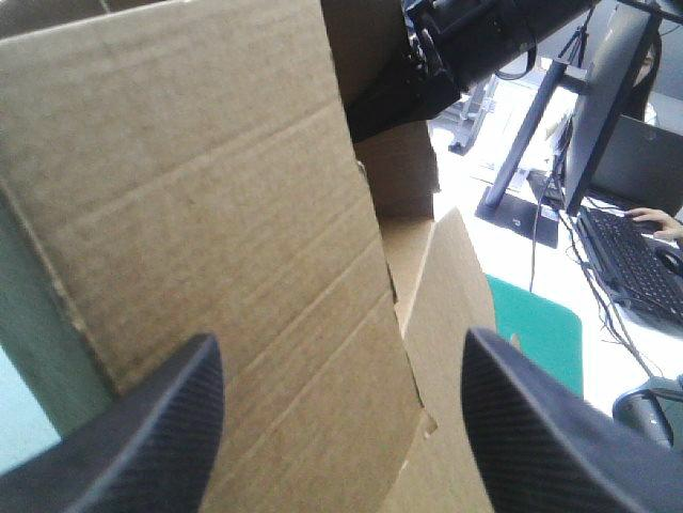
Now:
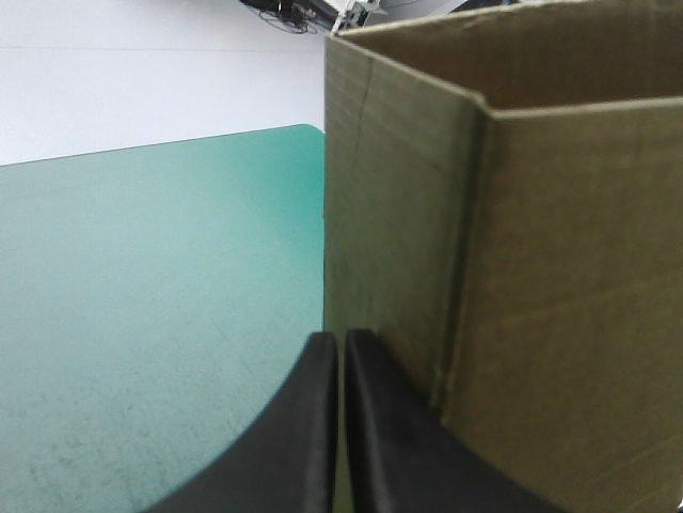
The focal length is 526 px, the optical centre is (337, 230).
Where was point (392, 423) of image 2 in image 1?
on the gripper
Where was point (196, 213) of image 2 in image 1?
hidden
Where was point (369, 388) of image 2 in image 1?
on the gripper
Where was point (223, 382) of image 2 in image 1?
hidden
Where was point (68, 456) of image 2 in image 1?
out of view
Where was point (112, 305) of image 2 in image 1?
out of view
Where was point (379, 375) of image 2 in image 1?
on the gripper
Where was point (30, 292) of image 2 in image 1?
out of view
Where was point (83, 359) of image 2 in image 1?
out of view
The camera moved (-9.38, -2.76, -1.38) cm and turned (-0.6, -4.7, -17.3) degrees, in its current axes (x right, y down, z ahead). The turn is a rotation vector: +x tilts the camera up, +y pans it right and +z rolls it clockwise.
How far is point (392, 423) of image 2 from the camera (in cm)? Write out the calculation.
In image 1: it moves with the camera, so can't triangulate
Depth ≈ 7.9 cm
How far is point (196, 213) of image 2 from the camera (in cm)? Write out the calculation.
In image 1: hidden, so can't triangulate
Depth ≈ 68.0 cm
